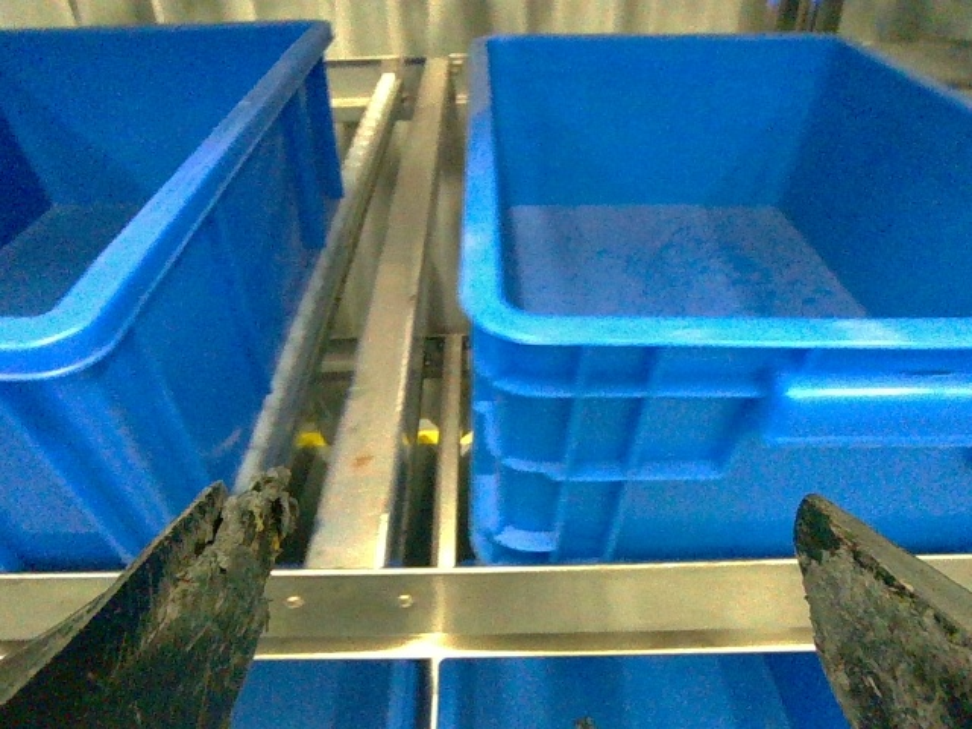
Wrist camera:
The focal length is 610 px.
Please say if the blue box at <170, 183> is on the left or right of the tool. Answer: Left.
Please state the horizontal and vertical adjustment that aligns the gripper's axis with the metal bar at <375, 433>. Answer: 7 centimeters left / 13 centimeters down.
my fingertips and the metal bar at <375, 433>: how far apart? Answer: 25 centimeters.
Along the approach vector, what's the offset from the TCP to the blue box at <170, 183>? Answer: 22 centimeters.
